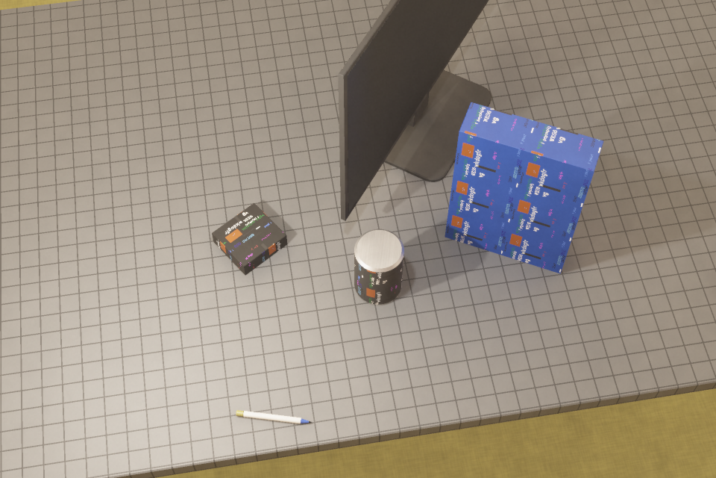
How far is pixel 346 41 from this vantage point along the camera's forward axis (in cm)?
197.0

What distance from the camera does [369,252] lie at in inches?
63.75

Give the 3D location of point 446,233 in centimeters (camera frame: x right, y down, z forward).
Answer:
(14.0, -0.9, 174.9)

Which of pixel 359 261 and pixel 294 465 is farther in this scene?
pixel 294 465

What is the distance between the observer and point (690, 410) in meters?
2.376

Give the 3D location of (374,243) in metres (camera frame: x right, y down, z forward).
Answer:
(0.024, 0.007, 1.627)

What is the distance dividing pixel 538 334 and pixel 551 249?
0.132 meters

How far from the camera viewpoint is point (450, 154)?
1832 millimetres

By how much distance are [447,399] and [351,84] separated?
49.5 cm

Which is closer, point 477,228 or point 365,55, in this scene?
point 365,55

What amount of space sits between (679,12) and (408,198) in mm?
647

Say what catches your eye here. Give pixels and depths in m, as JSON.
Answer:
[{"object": "can", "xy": [378, 266], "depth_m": 1.607}, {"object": "monitor", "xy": [403, 95], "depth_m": 1.686}]

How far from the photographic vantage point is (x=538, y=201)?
158.7cm

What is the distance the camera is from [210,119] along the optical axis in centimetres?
188.0

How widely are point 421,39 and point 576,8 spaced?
494mm

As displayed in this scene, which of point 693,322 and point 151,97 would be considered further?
point 151,97

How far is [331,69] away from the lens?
1.938m

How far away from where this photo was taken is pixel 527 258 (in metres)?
1.723
